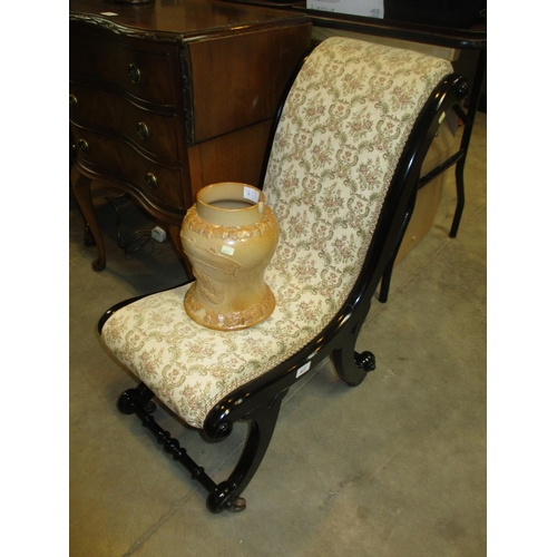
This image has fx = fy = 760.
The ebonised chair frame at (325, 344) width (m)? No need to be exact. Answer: 0.5
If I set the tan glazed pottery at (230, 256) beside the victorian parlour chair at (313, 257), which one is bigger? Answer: victorian parlour chair
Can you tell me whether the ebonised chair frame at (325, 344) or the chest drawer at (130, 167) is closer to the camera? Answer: ebonised chair frame
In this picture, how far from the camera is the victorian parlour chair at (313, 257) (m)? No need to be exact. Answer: 1.6
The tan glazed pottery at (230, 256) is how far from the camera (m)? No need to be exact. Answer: 1.4
